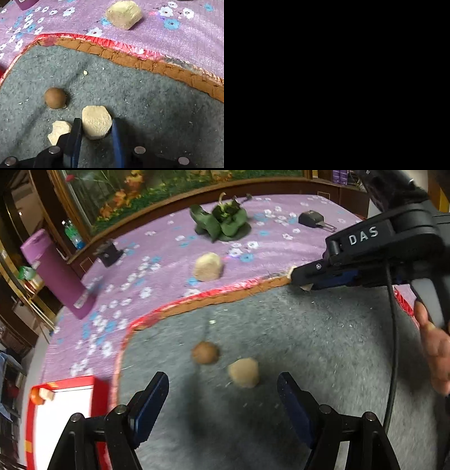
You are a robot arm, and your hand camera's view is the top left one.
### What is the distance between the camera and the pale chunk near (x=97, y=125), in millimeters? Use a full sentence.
The z-distance from the camera to the pale chunk near (x=97, y=125) is 117 millimeters.

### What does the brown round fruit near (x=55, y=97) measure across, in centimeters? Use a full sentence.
The real width of the brown round fruit near (x=55, y=97) is roughly 2.4 centimeters.

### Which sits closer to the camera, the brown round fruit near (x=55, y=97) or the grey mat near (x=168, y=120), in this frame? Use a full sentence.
Checking the brown round fruit near (x=55, y=97) against the grey mat near (x=168, y=120), the one with less depth is the grey mat.

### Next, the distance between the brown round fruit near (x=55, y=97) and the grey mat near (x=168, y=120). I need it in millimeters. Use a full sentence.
The 3D distance between the brown round fruit near (x=55, y=97) and the grey mat near (x=168, y=120) comes to 105 millimeters.

